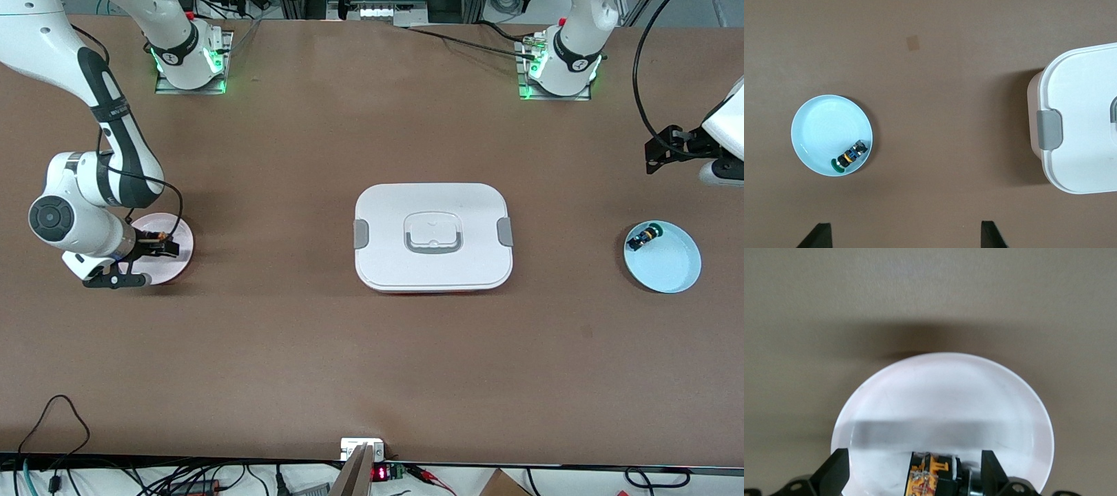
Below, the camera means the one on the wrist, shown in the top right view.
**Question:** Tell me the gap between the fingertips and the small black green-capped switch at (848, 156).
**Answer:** Measured from the fingertips, the small black green-capped switch at (848, 156) is 405 mm away.

